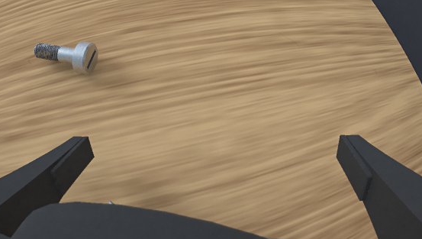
**Question:** What's the depth of the bolt at column 78, row 56 in this frame, in m?
**Answer:** 0.131 m.

**Question:** For the spot at column 199, row 1 and the spot at column 248, row 93, whose distance to the camera is larger?
**Answer:** The spot at column 199, row 1.

**Question:** ok so the spot at column 214, row 178 and the spot at column 51, row 41, which one is further away from the camera in this shot
**Answer:** The spot at column 51, row 41.

**Question:** Tell me how far it is between the spot at column 143, row 64 and the bolt at column 78, row 56. In m, please.
**Answer:** 0.040 m.

**Question:** What's the distance from my viewpoint to the spot at column 143, row 64, in m?
**Answer:** 0.153 m.

**Question:** Tell me how far into the scene the spot at column 385, row 131 sits, measured from the camera. In m, please.
**Answer:** 0.151 m.

